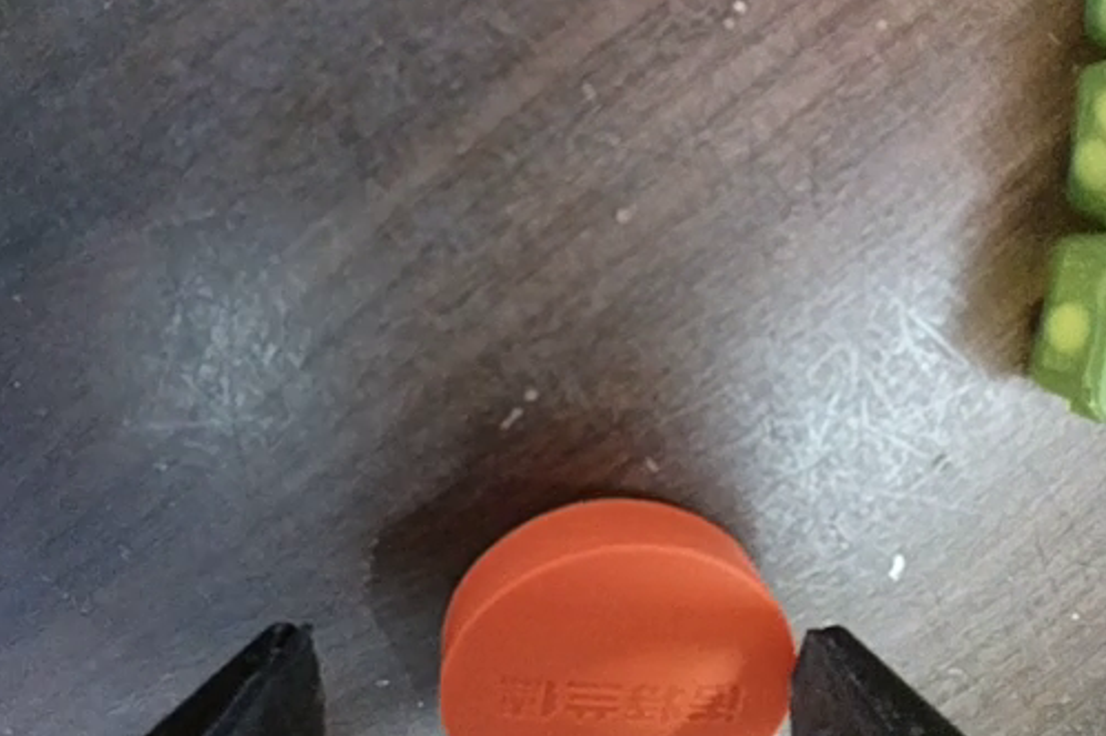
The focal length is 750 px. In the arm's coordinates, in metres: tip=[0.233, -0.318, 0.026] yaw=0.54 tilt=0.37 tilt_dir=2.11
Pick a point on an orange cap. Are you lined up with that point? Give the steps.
Orange cap: pixel (621, 652)
Going straight down, the gripper lands at: (557, 673)
Error right in the image: about 0.008 m
Error up in the image: about 0.006 m
Image right, in the arm's axes = (cos(yaw), sin(yaw)) = (cos(0.54), sin(0.54)) = (0.858, 0.514)
Image up, in the arm's axes = (-sin(yaw), cos(yaw)) = (-0.514, 0.858)
Move = error right * image right + error up * image up = 0.008 * (0.858, 0.514) + 0.006 * (-0.514, 0.858) = (0.004, 0.009) m
Target = tip + move = (0.233, -0.318) + (0.004, 0.009) = (0.237, -0.309) m
Distance to move = sqrt(0.004^2 + 0.009^2) = 0.010 m
Lined up (within 0.02 m)? 0.010 < 0.02, so yes
